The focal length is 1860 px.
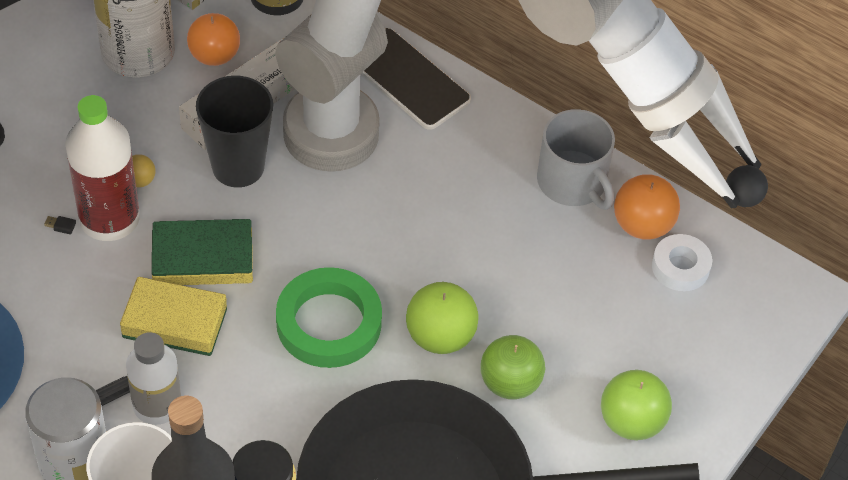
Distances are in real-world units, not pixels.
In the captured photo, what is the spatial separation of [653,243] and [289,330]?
43.3cm

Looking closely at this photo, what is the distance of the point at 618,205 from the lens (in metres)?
2.088

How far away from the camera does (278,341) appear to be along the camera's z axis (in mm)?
2016

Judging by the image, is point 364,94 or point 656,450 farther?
point 364,94

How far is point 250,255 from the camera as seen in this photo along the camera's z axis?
6.723 feet

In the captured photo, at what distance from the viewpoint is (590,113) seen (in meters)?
2.125

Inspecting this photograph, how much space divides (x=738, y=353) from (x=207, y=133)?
0.633m

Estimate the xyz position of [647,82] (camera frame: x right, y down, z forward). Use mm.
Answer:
(200, -141, 1662)

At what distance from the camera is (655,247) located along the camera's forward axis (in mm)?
2112

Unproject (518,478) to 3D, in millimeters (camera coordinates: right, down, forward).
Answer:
(97, 244, 1898)

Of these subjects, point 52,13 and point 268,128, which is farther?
point 52,13

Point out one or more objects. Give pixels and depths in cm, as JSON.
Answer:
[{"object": "mug", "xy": [577, 159], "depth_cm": 217.7}, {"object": "bottle", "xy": [102, 172], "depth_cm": 198.4}]

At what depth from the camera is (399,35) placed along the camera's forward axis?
7.457 feet

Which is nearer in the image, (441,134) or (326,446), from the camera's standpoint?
(326,446)

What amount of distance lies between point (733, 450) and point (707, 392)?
0.242ft

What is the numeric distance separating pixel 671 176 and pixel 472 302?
2.069ft

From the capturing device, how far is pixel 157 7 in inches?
84.31

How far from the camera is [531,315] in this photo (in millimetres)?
2051
